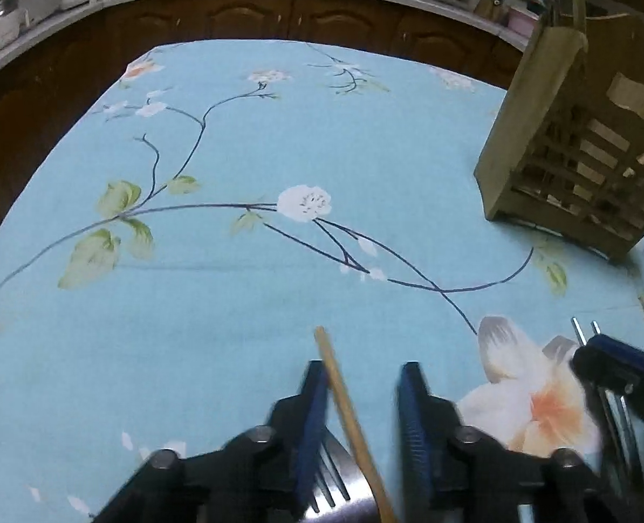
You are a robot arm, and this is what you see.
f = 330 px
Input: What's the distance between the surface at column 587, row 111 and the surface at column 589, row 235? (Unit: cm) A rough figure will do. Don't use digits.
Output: Ten centimetres
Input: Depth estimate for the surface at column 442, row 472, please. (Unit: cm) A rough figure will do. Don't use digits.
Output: Seven centimetres
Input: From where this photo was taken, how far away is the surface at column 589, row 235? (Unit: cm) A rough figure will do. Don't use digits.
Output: Nineteen centimetres
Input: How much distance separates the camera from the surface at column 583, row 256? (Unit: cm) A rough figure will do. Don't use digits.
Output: Nineteen centimetres
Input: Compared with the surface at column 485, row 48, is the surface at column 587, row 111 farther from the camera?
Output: Nope
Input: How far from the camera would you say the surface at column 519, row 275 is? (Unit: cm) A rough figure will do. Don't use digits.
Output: Seventeen centimetres
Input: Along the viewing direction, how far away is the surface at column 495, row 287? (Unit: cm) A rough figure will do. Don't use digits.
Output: Sixteen centimetres
